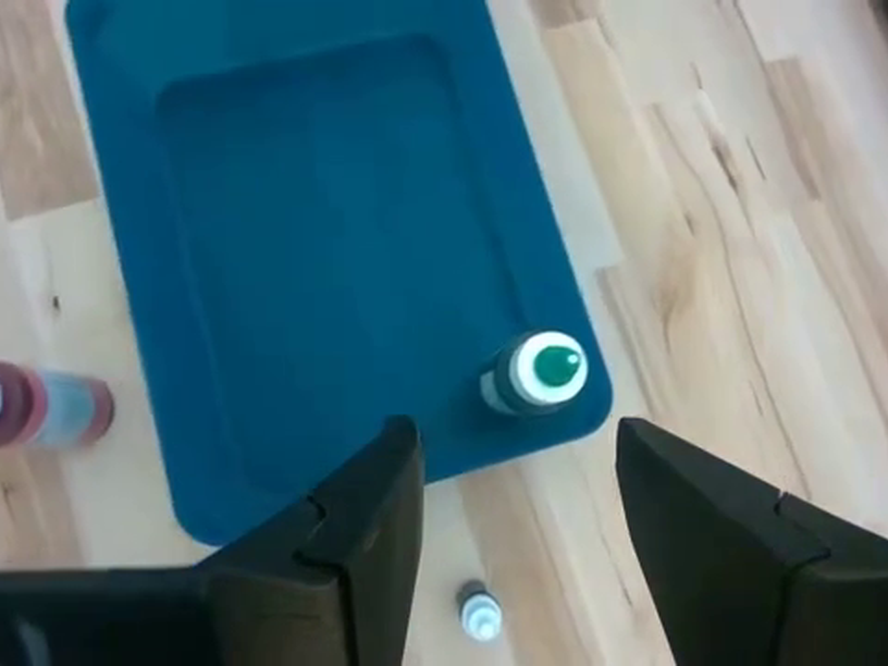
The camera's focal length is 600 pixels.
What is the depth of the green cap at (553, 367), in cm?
23.2
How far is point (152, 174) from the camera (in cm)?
30.3
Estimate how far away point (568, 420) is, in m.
0.264
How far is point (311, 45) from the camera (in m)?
0.337
